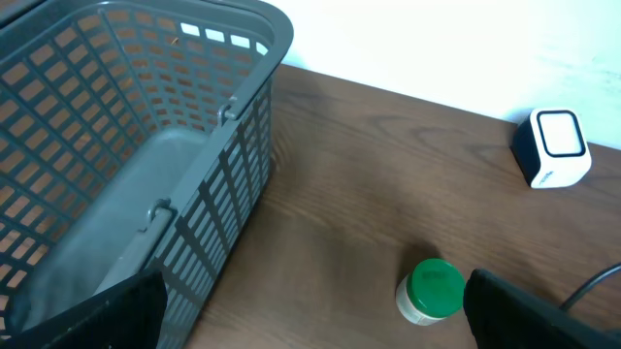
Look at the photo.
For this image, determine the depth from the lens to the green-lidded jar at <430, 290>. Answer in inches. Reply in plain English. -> Somewhere near 14.7 inches.
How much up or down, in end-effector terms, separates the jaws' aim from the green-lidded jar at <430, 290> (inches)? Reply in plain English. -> Shift 8.5 inches down to line up.
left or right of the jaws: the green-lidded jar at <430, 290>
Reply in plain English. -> I'm going with right.
